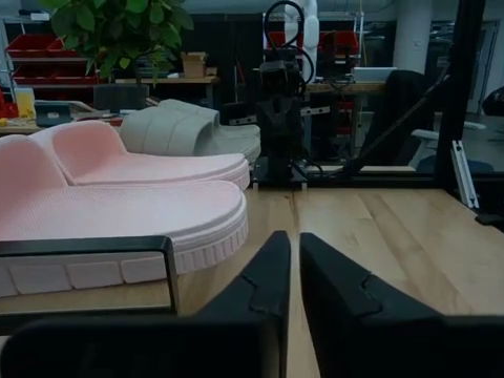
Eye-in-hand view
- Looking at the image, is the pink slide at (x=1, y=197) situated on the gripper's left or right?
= left
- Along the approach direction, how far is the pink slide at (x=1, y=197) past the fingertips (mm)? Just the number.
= 78
